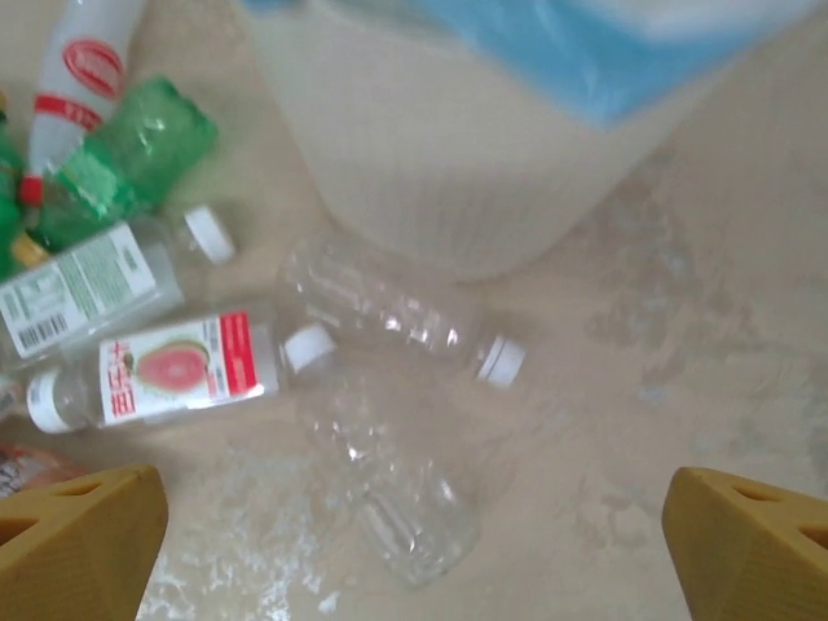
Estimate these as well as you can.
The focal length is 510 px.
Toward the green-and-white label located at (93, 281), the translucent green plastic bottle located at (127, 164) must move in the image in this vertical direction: down.
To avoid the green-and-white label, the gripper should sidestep right.
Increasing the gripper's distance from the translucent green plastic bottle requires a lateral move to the right.
